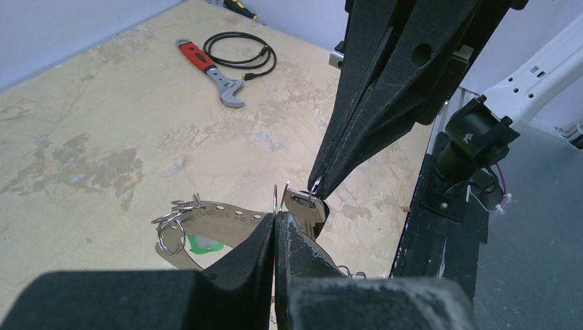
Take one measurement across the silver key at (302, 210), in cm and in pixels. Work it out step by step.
Real span ~ 2.5 cm
Opposite edges: (284, 198), (323, 224)
Span in the image = sqrt((323 - 284)**2 + (224 - 198)**2) = 47 px
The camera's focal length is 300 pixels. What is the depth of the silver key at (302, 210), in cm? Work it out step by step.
Depth = focal length * real span / span in the image = 300 * 2.5 / 47 = 16.0 cm
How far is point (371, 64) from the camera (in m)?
0.131
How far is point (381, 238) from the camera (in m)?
0.440
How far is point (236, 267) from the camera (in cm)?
8.0
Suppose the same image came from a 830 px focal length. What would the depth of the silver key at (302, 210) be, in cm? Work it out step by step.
Depth = focal length * real span / span in the image = 830 * 2.5 / 47 = 44.1 cm
